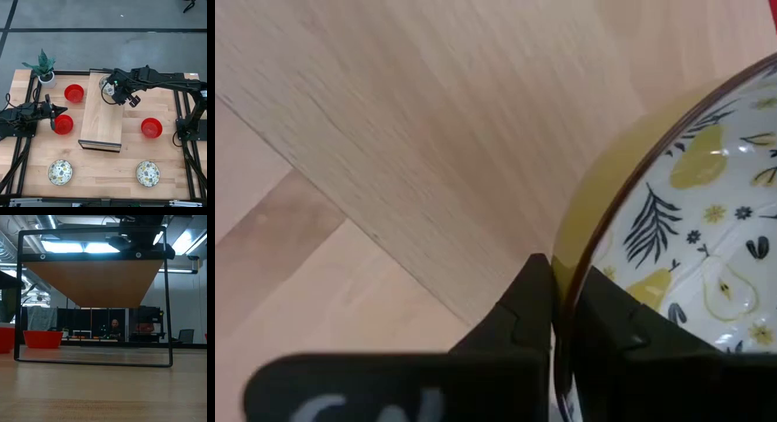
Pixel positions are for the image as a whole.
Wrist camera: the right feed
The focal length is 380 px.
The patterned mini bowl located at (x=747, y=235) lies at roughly 13cm from the camera.
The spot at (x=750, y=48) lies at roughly 18cm from the camera.
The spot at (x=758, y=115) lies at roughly 11cm from the camera.
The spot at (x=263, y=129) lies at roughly 11cm from the camera.
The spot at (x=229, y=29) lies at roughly 10cm from the camera.
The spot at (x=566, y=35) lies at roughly 14cm from the camera.
